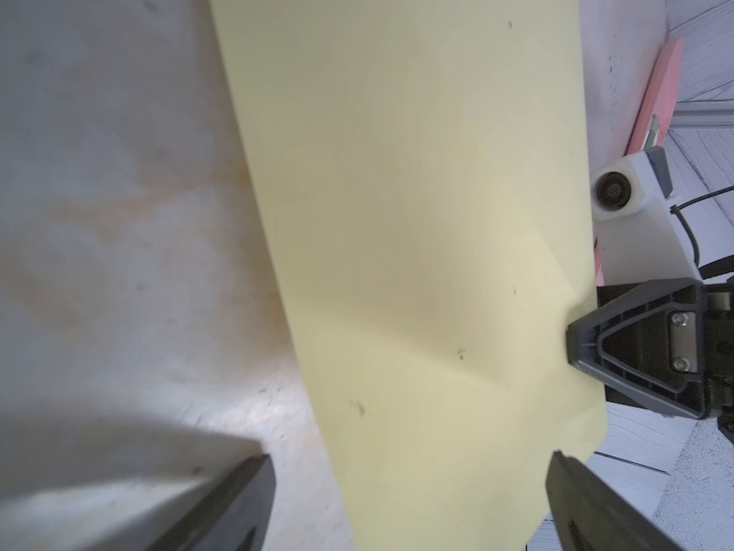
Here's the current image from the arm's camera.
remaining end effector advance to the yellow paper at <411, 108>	32 mm
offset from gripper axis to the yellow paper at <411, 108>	3 mm to the right, 91 mm up
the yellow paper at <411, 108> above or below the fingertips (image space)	above
